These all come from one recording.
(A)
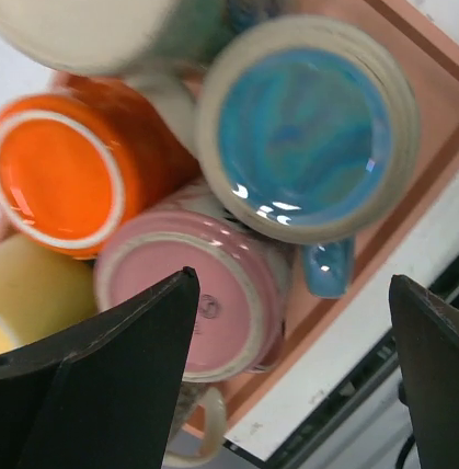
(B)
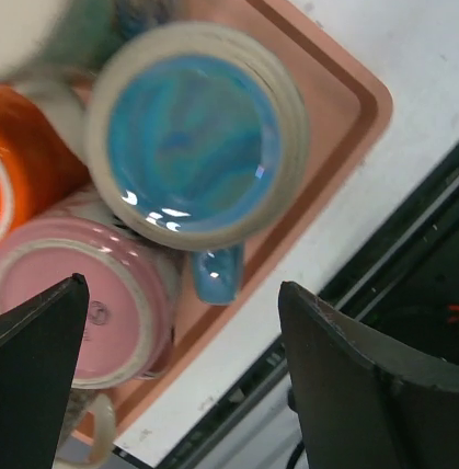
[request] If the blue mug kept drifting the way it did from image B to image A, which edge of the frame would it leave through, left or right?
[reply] right
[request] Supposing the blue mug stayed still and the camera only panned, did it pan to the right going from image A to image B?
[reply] yes
